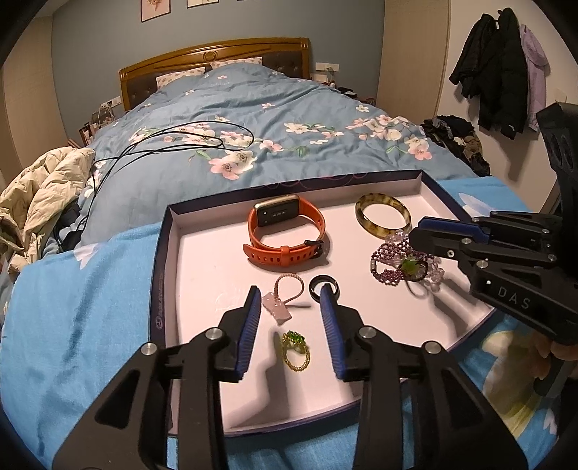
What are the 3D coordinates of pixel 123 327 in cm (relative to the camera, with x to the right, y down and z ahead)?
(-13.4, 7.5, 13.0)

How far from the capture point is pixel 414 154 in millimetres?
580

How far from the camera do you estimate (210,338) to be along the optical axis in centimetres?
7.2

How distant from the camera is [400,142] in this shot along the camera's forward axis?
61.8cm

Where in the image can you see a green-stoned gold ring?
[295, 347]

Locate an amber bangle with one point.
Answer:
(383, 217)

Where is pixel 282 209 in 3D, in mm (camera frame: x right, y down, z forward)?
(-7, -22, 200)

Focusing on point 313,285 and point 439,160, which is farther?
point 439,160

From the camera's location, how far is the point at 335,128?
726 mm

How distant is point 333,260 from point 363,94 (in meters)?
2.610

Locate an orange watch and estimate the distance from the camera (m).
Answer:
[285,235], 0.201 m

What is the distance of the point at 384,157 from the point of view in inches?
22.58

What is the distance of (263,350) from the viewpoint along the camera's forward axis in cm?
13.1

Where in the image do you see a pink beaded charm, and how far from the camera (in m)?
(282, 300), 0.156 m

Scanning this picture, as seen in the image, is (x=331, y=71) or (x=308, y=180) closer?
(x=308, y=180)

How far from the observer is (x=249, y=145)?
60.9 centimetres

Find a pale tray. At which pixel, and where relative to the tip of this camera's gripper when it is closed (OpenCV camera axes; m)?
[202,231], offset (-0.083, -0.037, 0.072)

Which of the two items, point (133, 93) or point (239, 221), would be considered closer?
point (239, 221)

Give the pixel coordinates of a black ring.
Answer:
[311,287]

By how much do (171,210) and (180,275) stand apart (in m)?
0.063

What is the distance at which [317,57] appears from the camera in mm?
1681

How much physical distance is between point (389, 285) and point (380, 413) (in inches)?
5.42

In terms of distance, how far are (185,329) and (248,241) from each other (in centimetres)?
9.3
